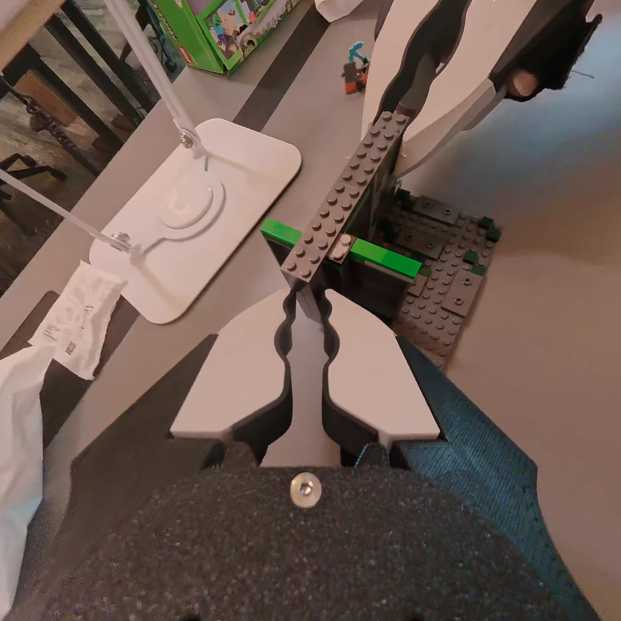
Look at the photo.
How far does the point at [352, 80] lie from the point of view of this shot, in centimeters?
26.5
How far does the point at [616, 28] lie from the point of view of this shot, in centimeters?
22.6
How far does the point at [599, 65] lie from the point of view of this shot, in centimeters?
22.0
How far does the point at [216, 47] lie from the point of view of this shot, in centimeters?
31.3
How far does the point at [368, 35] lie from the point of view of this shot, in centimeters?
30.3
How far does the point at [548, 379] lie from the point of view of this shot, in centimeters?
16.2
